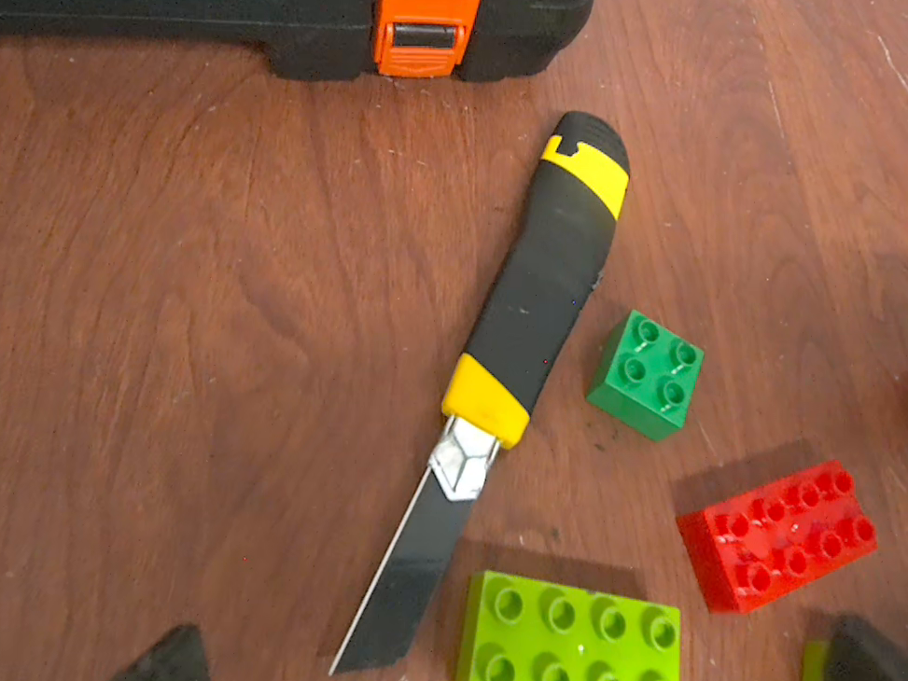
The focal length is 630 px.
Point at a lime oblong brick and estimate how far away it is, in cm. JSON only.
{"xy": [570, 650], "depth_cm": 17.9}
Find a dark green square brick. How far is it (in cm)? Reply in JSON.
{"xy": [648, 375], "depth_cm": 22.2}
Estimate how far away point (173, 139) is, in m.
0.232
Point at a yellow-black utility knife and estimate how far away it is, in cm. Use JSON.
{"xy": [527, 326], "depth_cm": 22.3}
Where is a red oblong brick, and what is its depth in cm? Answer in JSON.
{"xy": [777, 536], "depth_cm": 21.6}
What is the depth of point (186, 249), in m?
0.216
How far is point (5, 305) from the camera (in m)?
0.194
